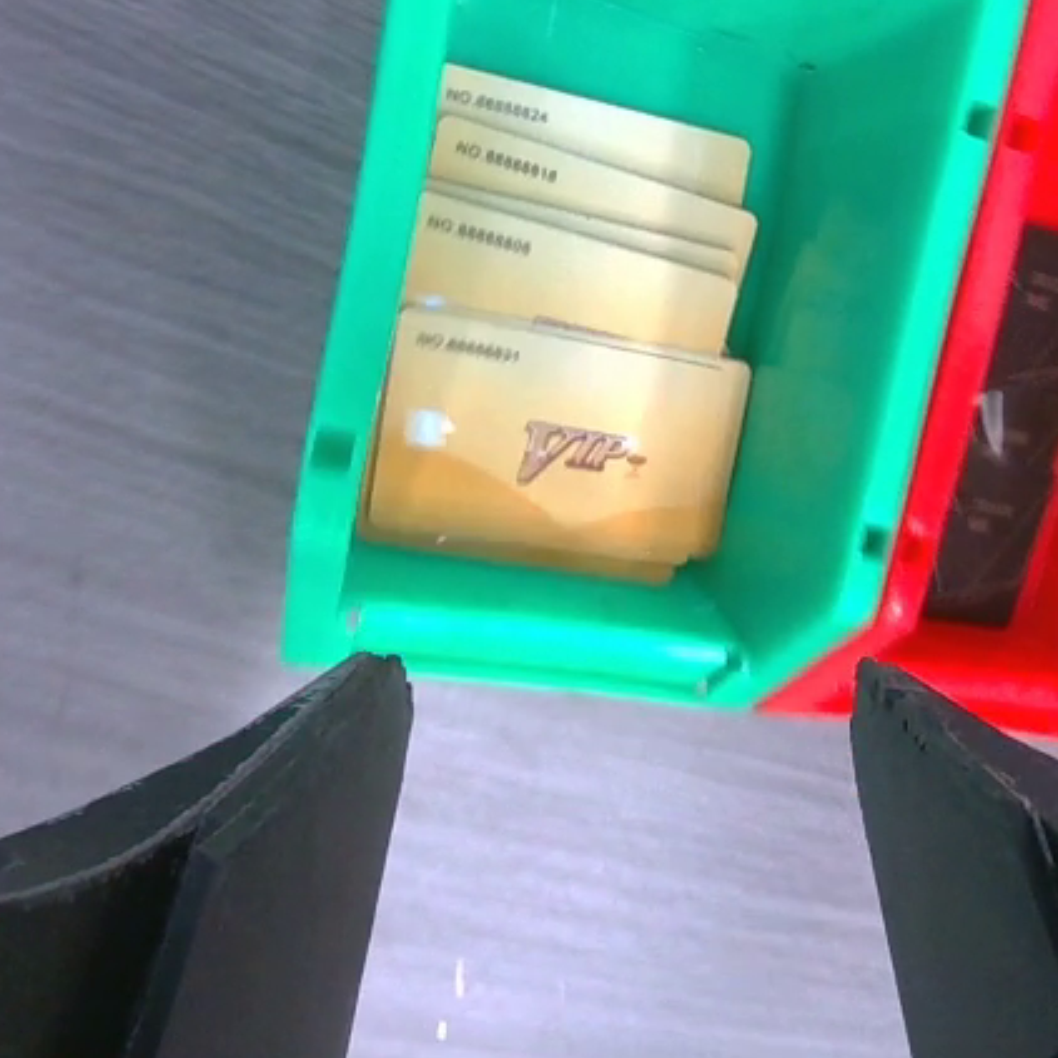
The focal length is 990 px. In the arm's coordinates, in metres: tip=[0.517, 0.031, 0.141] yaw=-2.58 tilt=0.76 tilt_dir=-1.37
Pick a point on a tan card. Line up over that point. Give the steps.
Tan card: pixel (487, 261)
Going straight down, the gripper lands at: (493, 553)
Error right in the image ≈ 0.000 m
Error up in the image ≈ 0.072 m
Image right, in the arm's axes = (cos(yaw), sin(yaw)) = (cos(-2.58), sin(-2.58)) = (-0.846, -0.533)
Image up, in the arm's axes = (-sin(yaw), cos(yaw)) = (0.533, -0.846)
Move = error right × image right + error up × image up = 0.000 × (-0.846, -0.533) + 0.072 × (0.533, -0.846) = (0.038, -0.061) m
Goal = tip + move = (0.517, 0.031) + (0.038, -0.061) = (0.555, -0.030) m
Distance to move = √(0.038² + (-0.061)²) = 0.072 m
Lined up before the move (within 0.02 m)? 0.072 ≥ 0.02, so no
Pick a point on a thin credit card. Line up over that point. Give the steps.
Thin credit card: pixel (688, 251)
Going straight down, the gripper lands at: (493, 553)
Error right in the image ≈ 0.052 m
Error up in the image ≈ 0.076 m
Image right, in the arm's axes = (cos(yaw), sin(yaw)) = (cos(-2.58), sin(-2.58)) = (-0.846, -0.533)
Image up, in the arm's axes = (-sin(yaw), cos(yaw)) = (0.533, -0.846)
Move = error right × image right + error up × image up = 0.052 × (-0.846, -0.533) + 0.076 × (0.533, -0.846) = (-0.003, -0.092) m
Goal = tip + move = (0.517, 0.031) + (-0.003, -0.092) = (0.514, -0.061) m
Distance to move = √((-0.003)² + (-0.092)²) = 0.092 m
Lined up before the move (within 0.02 m)? 0.092 ≥ 0.02, so no
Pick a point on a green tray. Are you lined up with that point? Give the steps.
Green tray: pixel (856, 63)
Going straight down, the gripper lands at: (493, 553)
Error right in the image ≈ 0.087 m
Error up in the image ≈ 0.119 m
Image right, in the arm's axes = (cos(yaw), sin(yaw)) = (cos(-2.58), sin(-2.58)) = (-0.846, -0.533)
Image up, in the arm's axes = (-sin(yaw), cos(yaw)) = (0.533, -0.846)
Move = error right × image right + error up × image up = 0.087 × (-0.846, -0.533) + 0.119 × (0.533, -0.846) = (-0.010, -0.147) m
Goal = tip + move = (0.517, 0.031) + (-0.010, -0.147) = (0.507, -0.116) m
Distance to move = √((-0.010)² + (-0.147)²) = 0.147 m
Lined up (within 0.02 m)? 0.147 ≥ 0.02, so no
